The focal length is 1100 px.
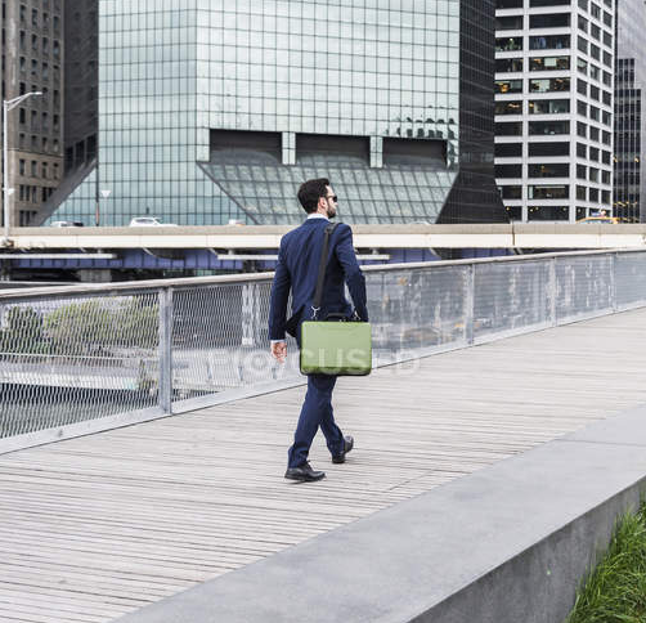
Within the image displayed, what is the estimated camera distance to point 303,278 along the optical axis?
7043 millimetres

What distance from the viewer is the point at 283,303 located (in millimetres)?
7155

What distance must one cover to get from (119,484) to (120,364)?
2325 mm

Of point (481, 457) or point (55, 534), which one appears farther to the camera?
point (481, 457)

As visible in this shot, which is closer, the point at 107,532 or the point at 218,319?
the point at 107,532

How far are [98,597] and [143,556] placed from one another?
0.60m

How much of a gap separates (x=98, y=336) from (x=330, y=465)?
2.43 m

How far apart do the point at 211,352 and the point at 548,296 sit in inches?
347

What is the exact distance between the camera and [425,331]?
45.0ft

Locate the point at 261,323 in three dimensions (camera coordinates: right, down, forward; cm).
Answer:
(-59, 12, 1057)

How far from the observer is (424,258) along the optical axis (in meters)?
63.8

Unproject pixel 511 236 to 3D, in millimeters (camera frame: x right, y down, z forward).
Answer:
(10240, -4091, 59978)

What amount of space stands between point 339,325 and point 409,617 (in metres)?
3.32

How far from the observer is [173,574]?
479 centimetres

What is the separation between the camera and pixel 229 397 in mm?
10068

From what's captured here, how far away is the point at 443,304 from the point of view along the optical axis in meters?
14.2

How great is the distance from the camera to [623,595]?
5.10 meters

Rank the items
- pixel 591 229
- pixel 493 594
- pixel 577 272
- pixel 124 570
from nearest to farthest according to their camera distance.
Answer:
pixel 493 594 → pixel 124 570 → pixel 577 272 → pixel 591 229

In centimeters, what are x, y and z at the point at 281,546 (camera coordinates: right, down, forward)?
(-20, 110, 520)

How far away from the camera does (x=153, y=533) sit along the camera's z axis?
18.0 ft

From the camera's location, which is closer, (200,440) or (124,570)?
(124,570)

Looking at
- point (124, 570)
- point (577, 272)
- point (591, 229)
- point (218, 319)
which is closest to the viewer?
point (124, 570)

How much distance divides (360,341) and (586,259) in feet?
41.7
